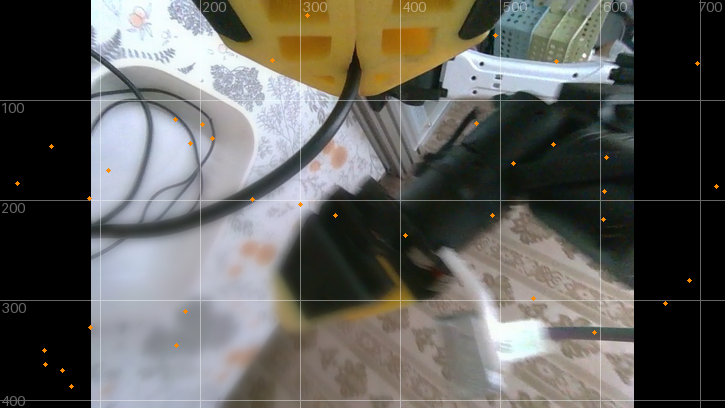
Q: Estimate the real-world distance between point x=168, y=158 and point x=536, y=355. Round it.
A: 60 cm.
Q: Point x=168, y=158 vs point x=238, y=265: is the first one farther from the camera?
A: Nope.
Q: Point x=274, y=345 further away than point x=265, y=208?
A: Yep.
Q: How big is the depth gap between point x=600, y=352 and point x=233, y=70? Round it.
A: 13 cm.
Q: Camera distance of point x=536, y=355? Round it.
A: 53 cm.
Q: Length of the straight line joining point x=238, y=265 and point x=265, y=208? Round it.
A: 10 cm.
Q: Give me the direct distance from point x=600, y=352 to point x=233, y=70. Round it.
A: 65 cm.
